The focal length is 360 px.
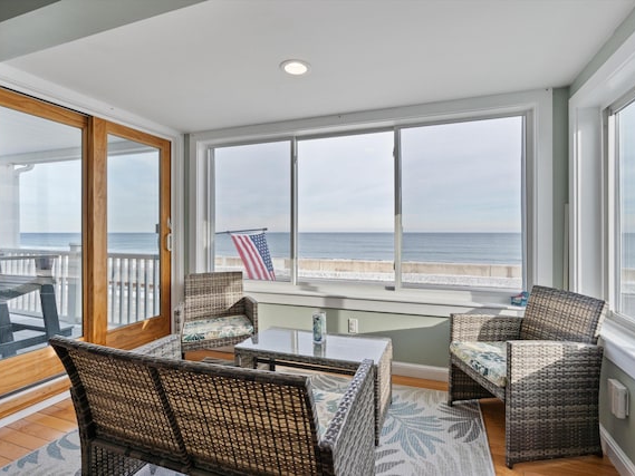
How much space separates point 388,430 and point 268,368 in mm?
1044

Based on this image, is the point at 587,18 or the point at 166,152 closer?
the point at 587,18

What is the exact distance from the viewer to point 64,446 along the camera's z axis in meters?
2.07

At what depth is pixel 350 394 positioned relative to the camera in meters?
1.22

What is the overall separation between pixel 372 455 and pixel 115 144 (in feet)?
10.4

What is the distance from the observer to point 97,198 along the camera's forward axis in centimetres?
298

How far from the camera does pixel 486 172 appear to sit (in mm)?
2939

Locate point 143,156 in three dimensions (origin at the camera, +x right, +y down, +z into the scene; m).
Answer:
(-1.68, -0.79, 3.52)

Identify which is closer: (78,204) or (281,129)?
(78,204)

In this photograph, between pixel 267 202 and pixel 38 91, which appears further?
pixel 267 202

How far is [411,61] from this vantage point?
7.28 ft

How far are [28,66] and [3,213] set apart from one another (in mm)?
967

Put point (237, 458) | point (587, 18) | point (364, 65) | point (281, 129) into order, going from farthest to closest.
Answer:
point (281, 129)
point (364, 65)
point (587, 18)
point (237, 458)

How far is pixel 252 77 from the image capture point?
8.10 feet

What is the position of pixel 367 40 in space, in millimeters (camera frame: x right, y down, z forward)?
(281, -1098, 1981)

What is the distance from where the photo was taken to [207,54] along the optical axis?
7.03ft

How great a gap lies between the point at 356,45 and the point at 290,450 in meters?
2.00

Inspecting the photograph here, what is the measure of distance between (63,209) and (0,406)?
4.53ft

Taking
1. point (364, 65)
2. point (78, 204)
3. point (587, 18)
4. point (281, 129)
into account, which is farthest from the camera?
point (281, 129)

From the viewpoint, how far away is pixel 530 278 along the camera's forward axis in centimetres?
275

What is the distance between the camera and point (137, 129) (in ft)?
11.1

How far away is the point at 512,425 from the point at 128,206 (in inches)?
133

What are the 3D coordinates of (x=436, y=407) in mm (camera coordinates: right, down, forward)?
(818, 1159, 2419)
